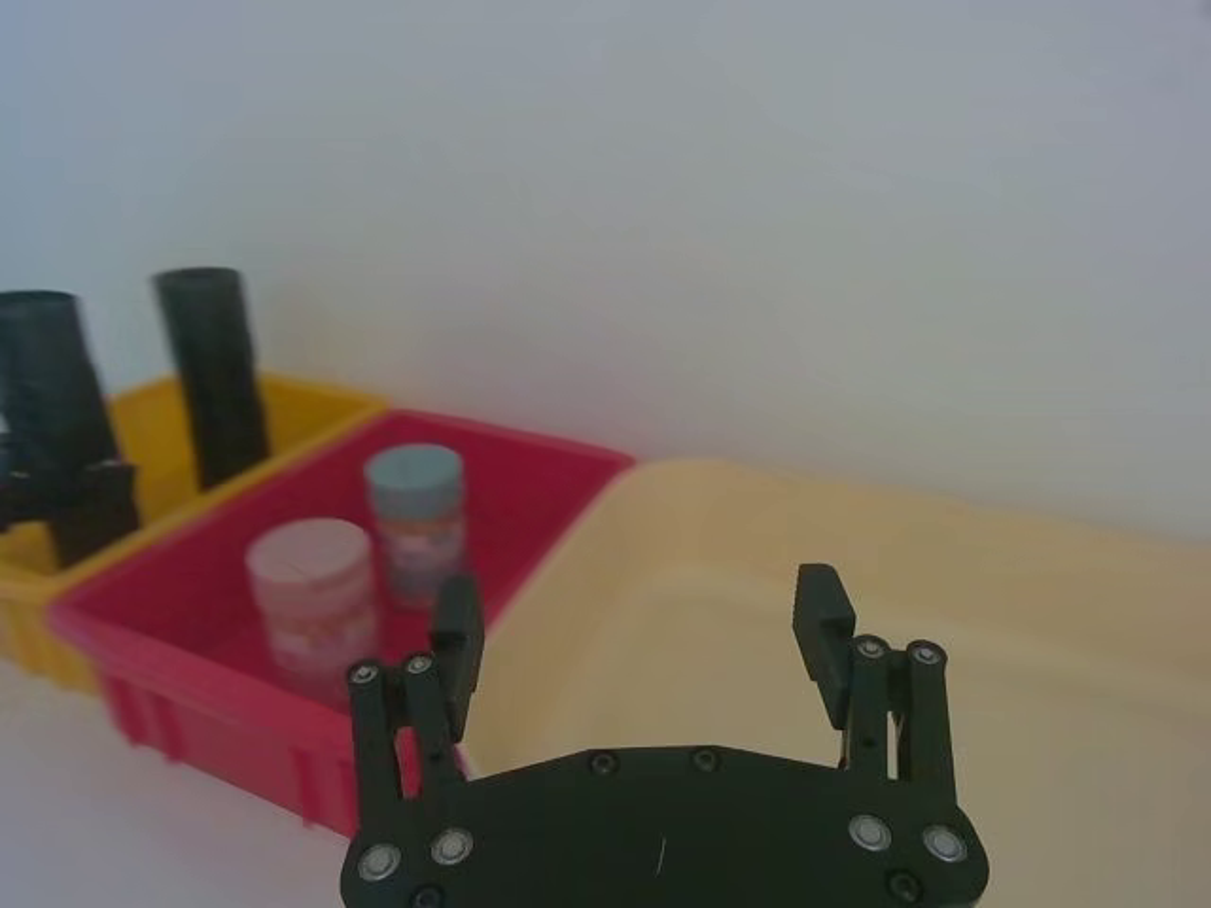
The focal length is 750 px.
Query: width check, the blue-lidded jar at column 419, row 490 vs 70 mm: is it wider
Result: no
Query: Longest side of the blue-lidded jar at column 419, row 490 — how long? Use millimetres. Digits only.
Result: 88
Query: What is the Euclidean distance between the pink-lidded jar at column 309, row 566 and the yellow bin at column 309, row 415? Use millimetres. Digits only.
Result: 238
